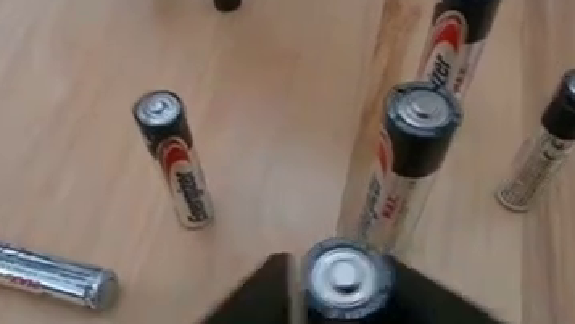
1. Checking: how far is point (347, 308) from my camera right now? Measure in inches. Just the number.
2.9
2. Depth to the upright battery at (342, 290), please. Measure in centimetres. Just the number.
7.5
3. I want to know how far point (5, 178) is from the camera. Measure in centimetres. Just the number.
15.0
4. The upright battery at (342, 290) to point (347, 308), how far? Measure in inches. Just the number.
0.1
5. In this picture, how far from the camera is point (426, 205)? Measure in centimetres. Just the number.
14.1
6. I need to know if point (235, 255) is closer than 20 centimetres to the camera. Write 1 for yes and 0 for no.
1
